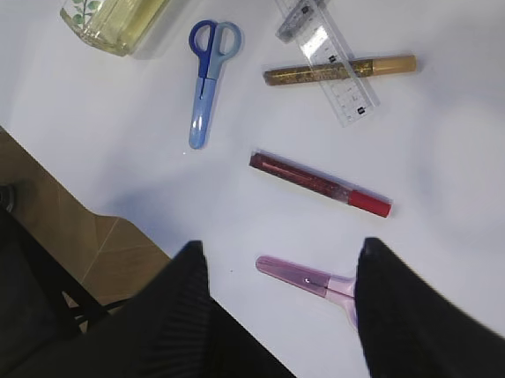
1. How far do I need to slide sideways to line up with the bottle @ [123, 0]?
left 13.9 cm
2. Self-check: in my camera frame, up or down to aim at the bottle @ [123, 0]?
up
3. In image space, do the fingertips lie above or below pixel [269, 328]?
above
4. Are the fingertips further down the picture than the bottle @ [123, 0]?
yes
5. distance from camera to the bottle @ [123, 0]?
roughly 40.8 cm
